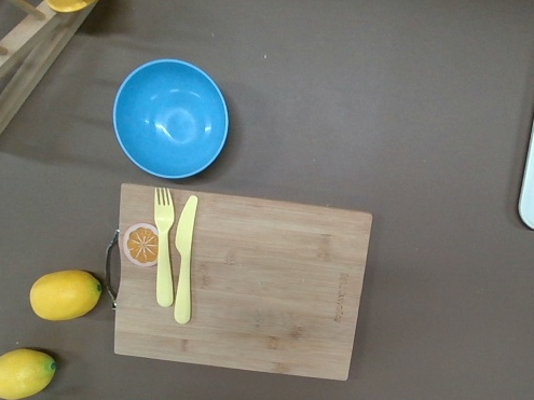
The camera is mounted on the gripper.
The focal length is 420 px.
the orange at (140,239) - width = 4.7 cm.
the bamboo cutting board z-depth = 56.3 cm.
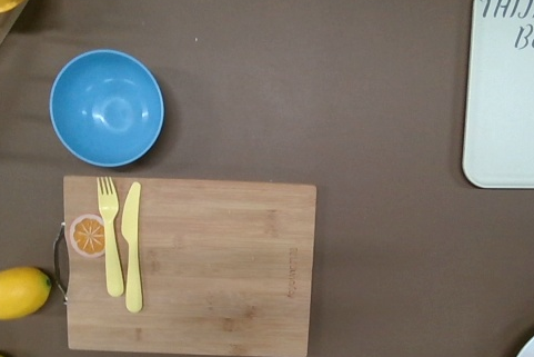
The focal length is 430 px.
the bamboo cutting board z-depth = 57.6 cm.
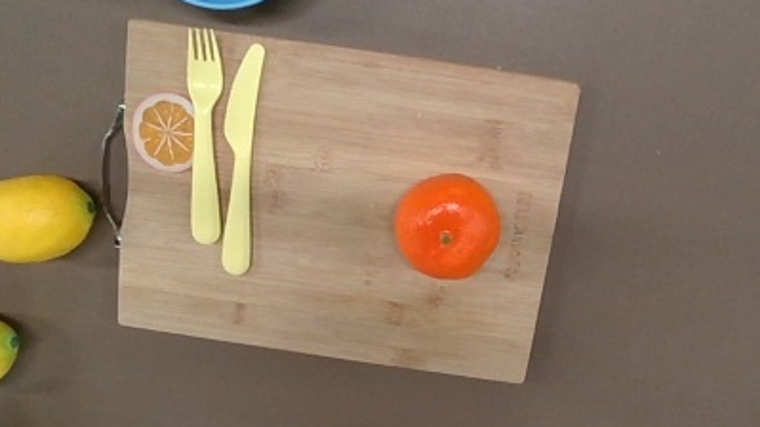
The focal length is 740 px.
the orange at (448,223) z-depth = 50.6 cm.
